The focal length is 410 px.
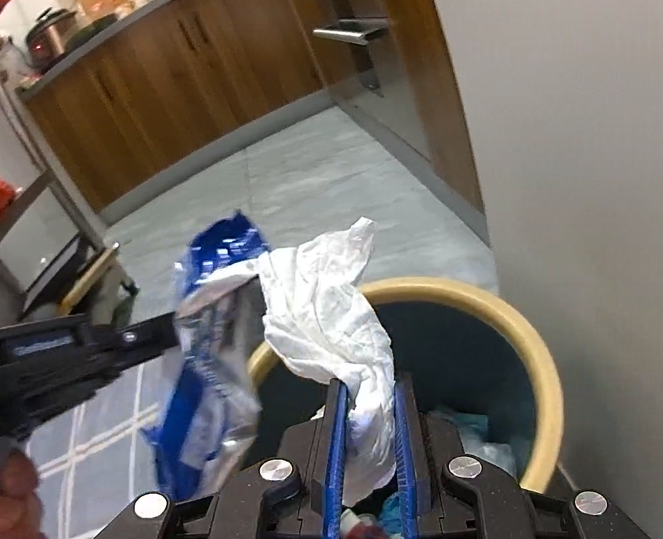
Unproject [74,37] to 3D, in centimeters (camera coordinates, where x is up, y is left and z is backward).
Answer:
(100.2, 113.5, -130.7)

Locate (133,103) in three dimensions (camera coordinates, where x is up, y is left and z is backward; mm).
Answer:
(711, 862, -1515)

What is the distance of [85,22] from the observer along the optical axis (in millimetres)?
1395

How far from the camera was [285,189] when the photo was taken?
1.25m

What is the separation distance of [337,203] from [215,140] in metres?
0.92

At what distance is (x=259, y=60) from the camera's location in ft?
5.09

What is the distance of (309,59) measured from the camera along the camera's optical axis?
159.8 cm

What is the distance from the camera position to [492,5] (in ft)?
0.59

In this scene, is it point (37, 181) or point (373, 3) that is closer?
point (373, 3)

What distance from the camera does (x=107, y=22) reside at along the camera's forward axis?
4.329 feet

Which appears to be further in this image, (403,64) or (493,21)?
(403,64)

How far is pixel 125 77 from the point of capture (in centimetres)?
143.9

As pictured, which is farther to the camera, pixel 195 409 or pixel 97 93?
pixel 97 93

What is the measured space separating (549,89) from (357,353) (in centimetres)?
16.3

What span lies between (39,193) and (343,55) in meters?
0.91

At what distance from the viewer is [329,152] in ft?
4.40

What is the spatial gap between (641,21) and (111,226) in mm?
2050

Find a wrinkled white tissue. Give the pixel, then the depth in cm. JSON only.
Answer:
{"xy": [332, 309], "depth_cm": 13.9}
